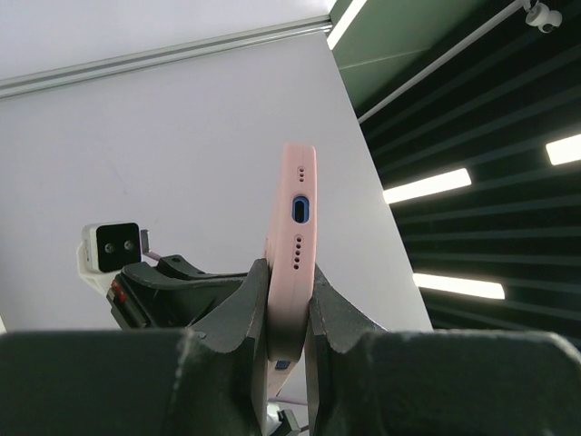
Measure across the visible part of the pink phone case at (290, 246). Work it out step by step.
Physical size ≈ 7.3 cm
Edges: (283, 359), (297, 145)
Size in the image = √((297 - 283)² + (359 - 145)²) = 214 px
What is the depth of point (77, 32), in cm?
67.3
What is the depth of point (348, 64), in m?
2.036
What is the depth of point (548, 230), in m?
1.842
